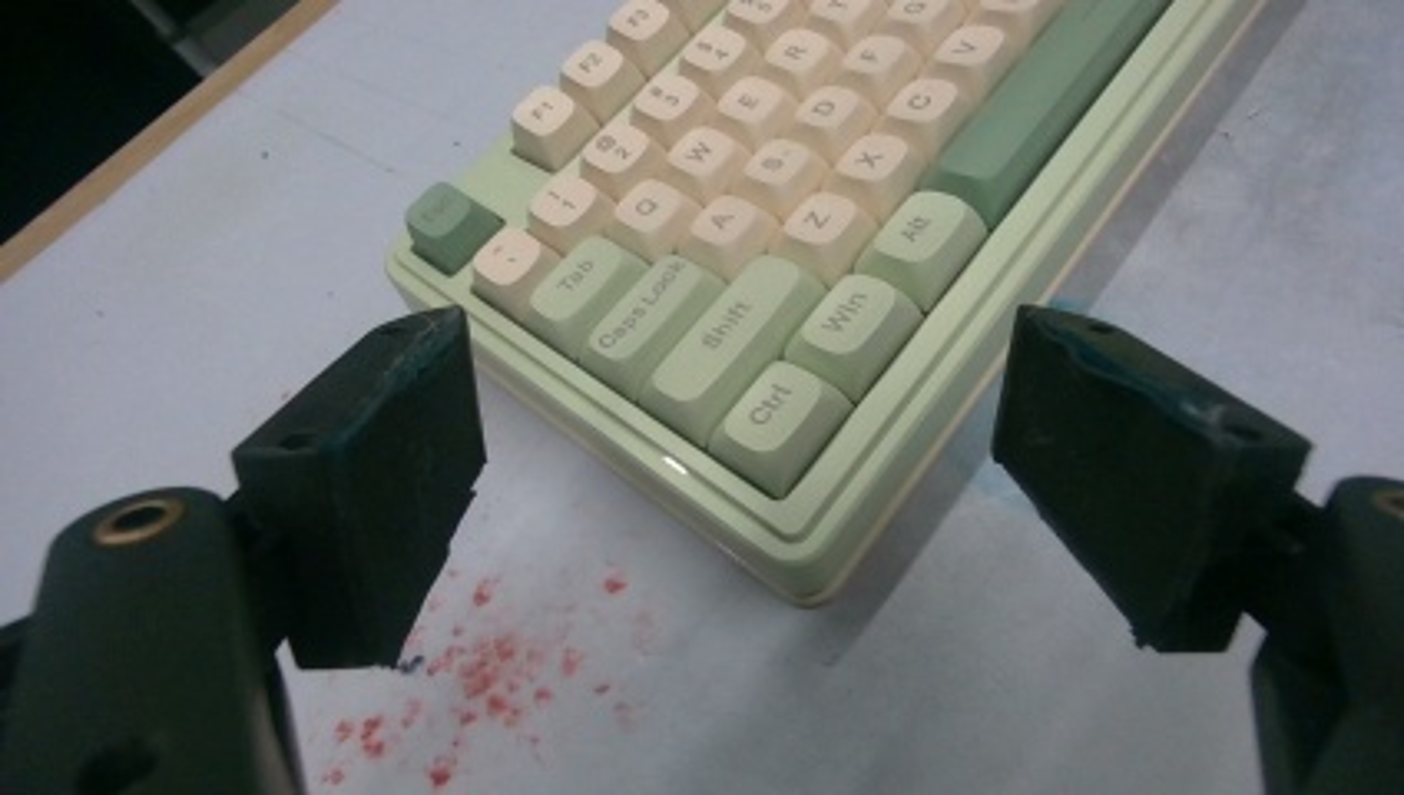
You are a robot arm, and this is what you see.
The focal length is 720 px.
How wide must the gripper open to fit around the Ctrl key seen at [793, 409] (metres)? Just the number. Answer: 0.022
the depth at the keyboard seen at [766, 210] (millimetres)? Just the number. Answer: 158
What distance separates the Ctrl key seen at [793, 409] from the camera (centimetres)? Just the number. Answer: 12.8
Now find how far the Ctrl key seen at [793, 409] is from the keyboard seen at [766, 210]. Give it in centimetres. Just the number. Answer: 5.2
